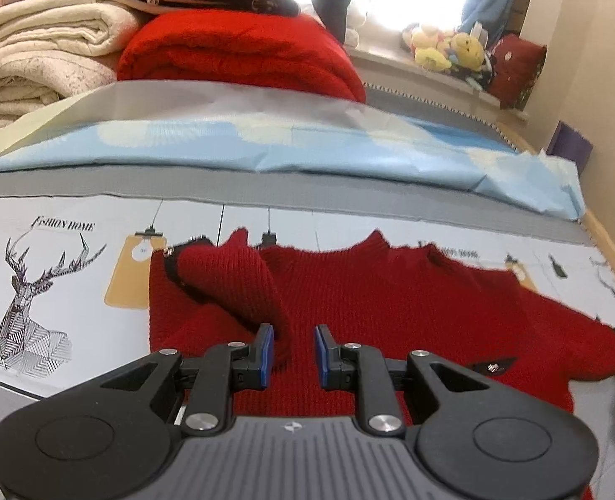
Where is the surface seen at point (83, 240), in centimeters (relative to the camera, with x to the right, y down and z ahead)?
(-30.9, -1.5, 35.0)

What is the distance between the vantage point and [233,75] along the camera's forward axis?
56.7cm

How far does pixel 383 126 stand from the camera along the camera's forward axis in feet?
2.297

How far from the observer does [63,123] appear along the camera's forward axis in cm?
45.8

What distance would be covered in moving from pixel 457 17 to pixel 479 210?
4.980ft

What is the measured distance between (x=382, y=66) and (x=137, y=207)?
1.047m

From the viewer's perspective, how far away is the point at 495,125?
1.180 metres

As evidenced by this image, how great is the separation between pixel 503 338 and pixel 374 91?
1027 millimetres

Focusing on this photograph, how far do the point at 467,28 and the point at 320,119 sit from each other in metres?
1.410

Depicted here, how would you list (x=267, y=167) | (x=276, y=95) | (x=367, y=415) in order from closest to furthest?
(x=367, y=415) → (x=267, y=167) → (x=276, y=95)

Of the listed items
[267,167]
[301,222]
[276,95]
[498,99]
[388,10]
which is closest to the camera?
[301,222]

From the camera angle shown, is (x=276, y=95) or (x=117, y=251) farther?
(x=276, y=95)

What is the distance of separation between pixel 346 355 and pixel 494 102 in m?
1.484

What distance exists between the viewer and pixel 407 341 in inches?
13.04

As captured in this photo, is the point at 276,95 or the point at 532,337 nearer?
the point at 532,337

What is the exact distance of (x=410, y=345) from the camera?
12.93 inches

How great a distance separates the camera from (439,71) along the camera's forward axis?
3.447 ft

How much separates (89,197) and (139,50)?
33.1 cm

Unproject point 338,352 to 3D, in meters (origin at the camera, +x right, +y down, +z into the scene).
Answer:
(0.011, 0.037, 0.109)

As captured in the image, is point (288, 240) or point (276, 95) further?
point (276, 95)

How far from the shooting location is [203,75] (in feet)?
1.814

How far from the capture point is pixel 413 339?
335 mm

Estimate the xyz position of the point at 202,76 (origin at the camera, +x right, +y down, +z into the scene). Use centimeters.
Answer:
(-21.7, -36.5, 55.4)
